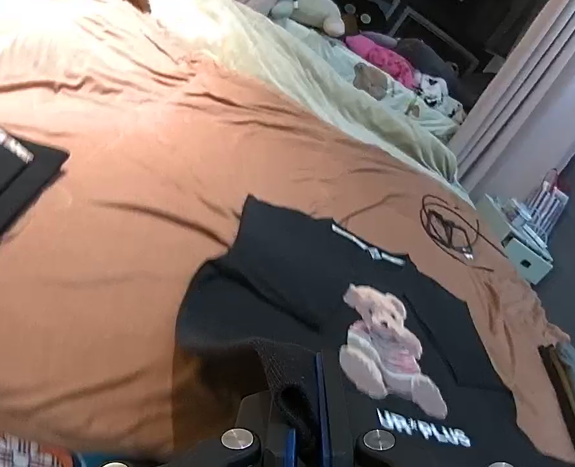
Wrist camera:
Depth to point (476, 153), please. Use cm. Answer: The camera is 185.1 centimetres from point (476, 153).
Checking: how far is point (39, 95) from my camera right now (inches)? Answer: Point (39, 95) sits about 22.4 inches away.
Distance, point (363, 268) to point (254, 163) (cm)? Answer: Best guess: 30.7 centimetres.
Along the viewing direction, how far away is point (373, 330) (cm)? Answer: That's 53.6 centimetres.
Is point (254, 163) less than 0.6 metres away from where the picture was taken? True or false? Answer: false
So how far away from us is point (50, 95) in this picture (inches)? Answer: The camera is 23.1 inches from point (50, 95).
